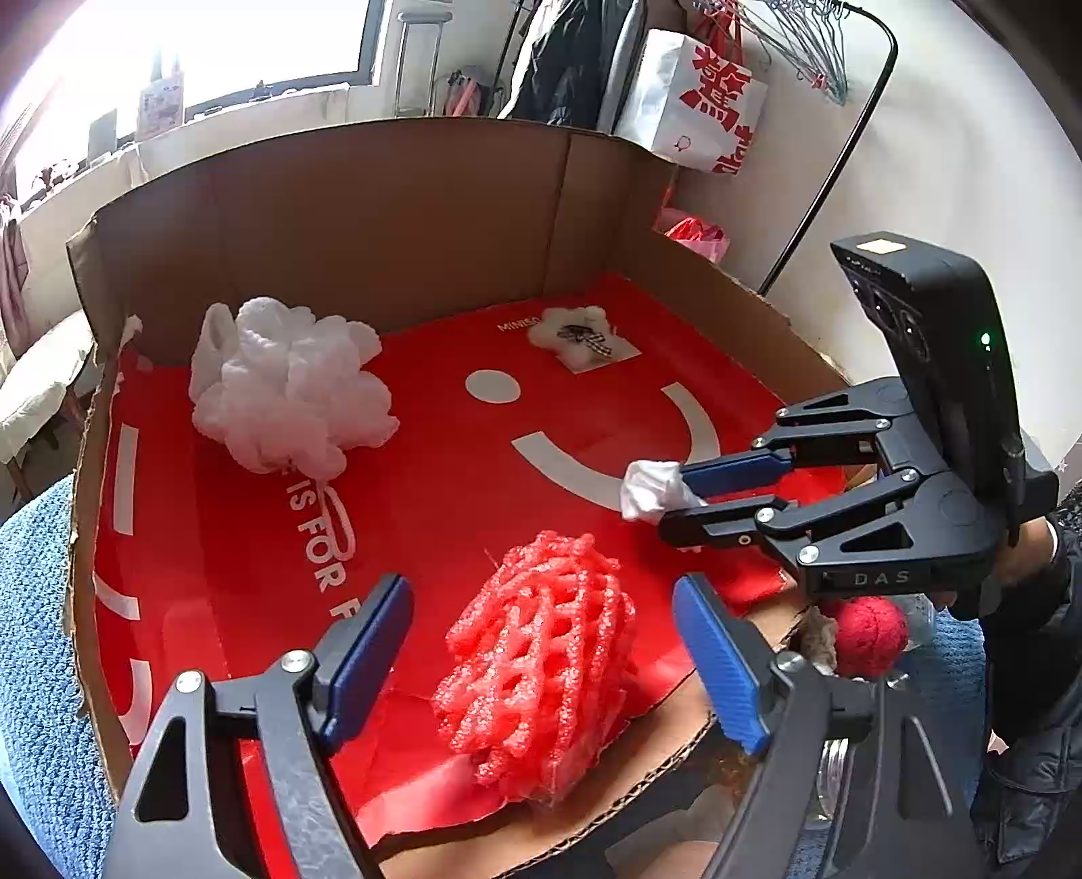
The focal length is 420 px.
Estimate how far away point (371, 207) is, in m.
0.177
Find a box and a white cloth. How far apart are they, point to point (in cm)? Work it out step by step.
Box: pixel (441, 215), depth ≈ 20.5 cm
White cloth: pixel (651, 489), depth ≈ 17.1 cm
Offset in the image plane ≈ 18.9 cm
Depth offset = 20.5 − 17.1 = 3.4 cm
Total distance = √(offset in the image plane² + depth offset²) = √(18.9² + 3.4²) = 19.2 cm
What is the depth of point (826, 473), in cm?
22.2
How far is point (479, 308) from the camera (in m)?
0.279
